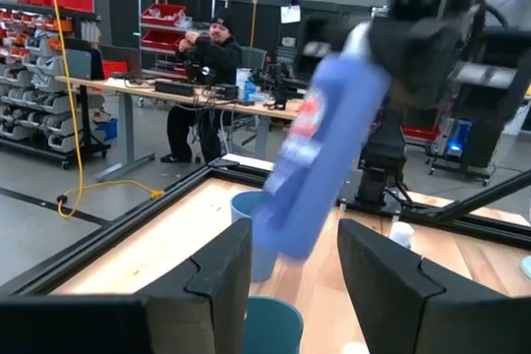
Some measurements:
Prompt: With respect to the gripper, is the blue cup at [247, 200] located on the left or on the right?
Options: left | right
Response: left

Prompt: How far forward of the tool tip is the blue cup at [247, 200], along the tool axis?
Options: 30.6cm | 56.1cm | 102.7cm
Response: 30.6cm

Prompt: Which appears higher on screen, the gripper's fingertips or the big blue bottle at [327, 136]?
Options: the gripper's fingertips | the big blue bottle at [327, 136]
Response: the big blue bottle at [327, 136]

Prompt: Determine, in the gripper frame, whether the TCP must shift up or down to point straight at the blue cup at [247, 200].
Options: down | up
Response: down

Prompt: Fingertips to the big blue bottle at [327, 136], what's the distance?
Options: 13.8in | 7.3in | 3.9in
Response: 3.9in

